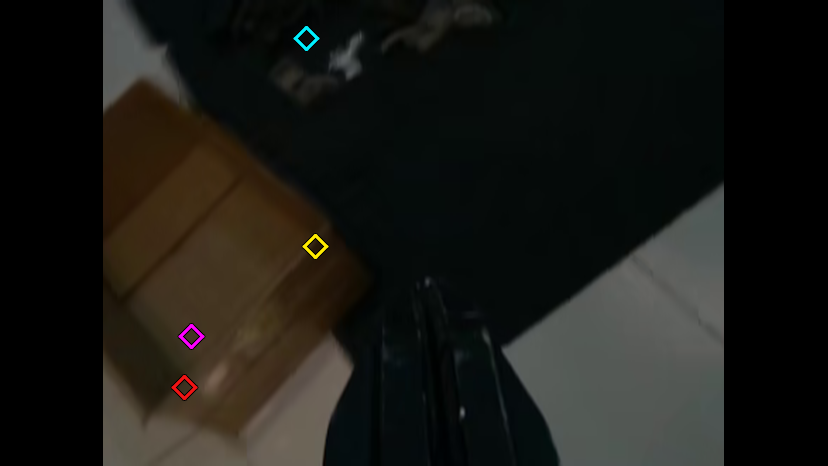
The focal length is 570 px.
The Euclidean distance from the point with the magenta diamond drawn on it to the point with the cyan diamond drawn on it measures 0.539 meters.
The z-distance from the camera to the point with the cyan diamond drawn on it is 0.989 meters.
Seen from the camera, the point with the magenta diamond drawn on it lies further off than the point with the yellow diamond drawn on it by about 0.180 meters.
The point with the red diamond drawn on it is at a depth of 0.595 meters.
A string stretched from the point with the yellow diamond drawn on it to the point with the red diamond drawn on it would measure 0.205 meters.
